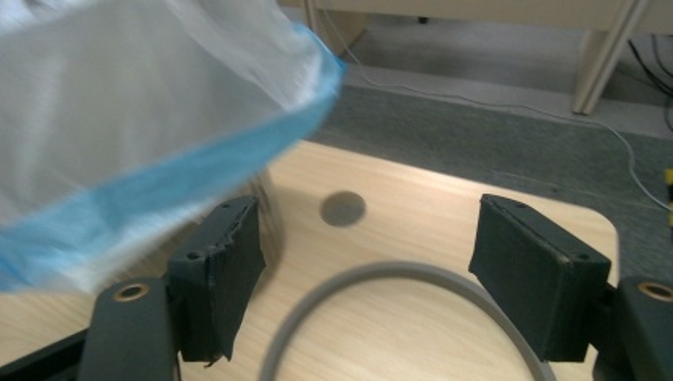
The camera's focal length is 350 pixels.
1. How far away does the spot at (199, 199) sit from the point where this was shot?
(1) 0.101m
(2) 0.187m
2
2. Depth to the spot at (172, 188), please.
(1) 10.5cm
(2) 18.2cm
2
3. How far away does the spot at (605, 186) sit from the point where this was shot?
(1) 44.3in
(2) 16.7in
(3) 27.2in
1
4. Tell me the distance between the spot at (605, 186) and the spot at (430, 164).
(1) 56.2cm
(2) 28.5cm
1
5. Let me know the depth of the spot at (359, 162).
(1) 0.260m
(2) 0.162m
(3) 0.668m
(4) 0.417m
4
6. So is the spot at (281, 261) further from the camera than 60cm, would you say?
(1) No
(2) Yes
1
